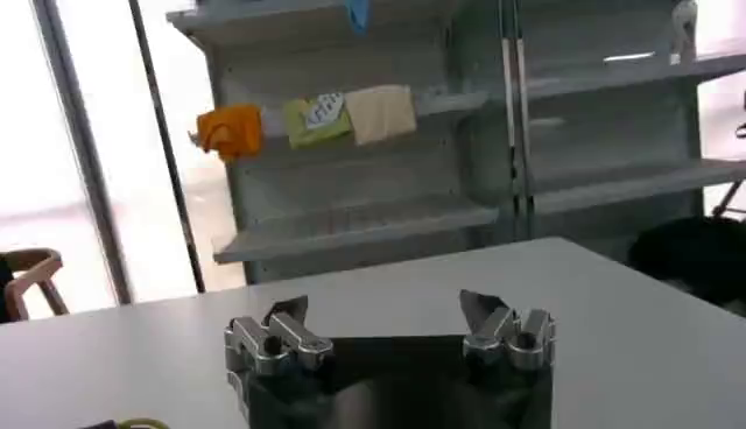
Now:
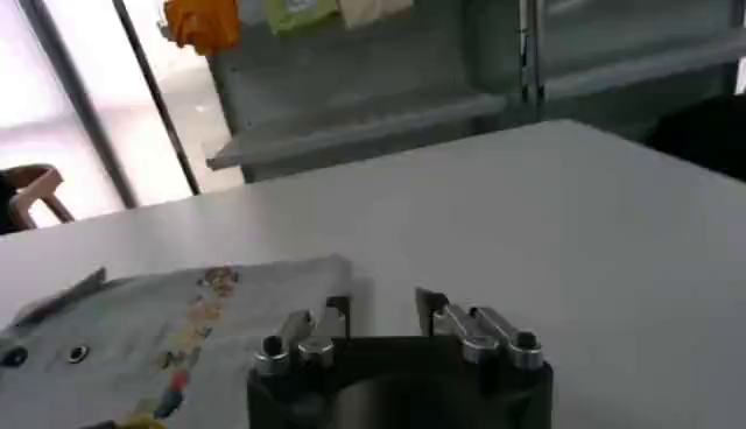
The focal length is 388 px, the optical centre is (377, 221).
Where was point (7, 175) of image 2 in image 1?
[7, 258]
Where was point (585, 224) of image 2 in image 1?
[585, 339]
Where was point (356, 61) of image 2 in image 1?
[361, 170]
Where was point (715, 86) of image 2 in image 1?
[686, 208]
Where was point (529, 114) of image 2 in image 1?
[521, 226]
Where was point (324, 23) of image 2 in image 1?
[337, 139]
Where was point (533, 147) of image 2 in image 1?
[530, 262]
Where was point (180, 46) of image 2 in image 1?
[206, 151]
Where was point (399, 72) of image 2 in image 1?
[400, 182]
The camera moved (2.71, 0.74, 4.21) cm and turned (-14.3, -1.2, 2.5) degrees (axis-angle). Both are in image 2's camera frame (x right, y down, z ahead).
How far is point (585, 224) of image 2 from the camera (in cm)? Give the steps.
In image 1: (585, 339)
Lens distortion: small
Without the rotation = (585, 339) rotated by (14.3, 1.2, -2.5) degrees = (590, 231)
Shift in y = 231 - 224 = 7 px, too small to triangulate
Depth by eye: about 32.5 cm
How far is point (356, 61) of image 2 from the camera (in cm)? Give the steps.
In image 1: (361, 170)
Lens distortion: small
Without the rotation = (361, 170) rotated by (14.3, 1.2, -2.5) degrees = (364, 67)
Shift in x = 364 - 356 = 8 px, too small to triangulate
Depth by eye: about 140.0 cm
